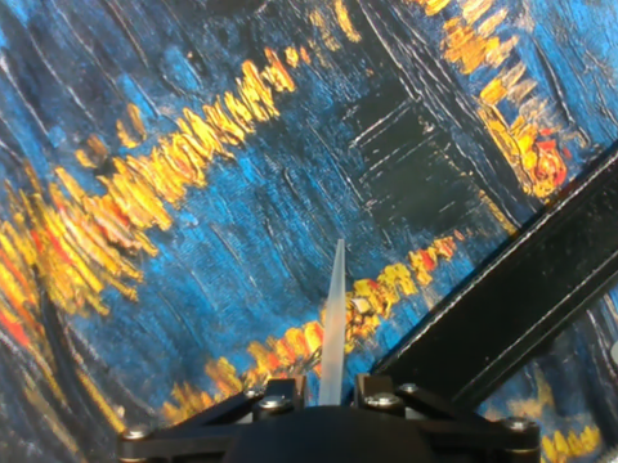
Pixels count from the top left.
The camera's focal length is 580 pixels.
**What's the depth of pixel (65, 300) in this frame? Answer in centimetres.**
That's 26 cm.

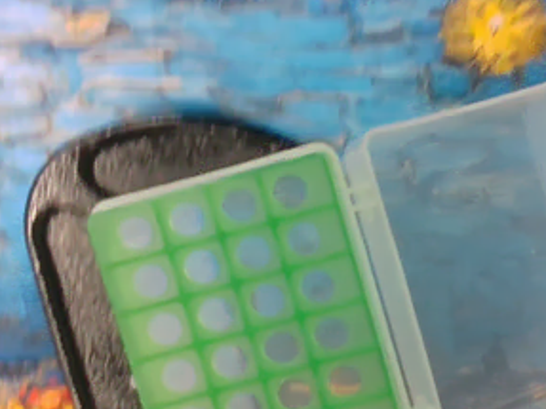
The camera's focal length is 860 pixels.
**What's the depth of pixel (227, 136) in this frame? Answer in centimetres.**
That's 42 cm.

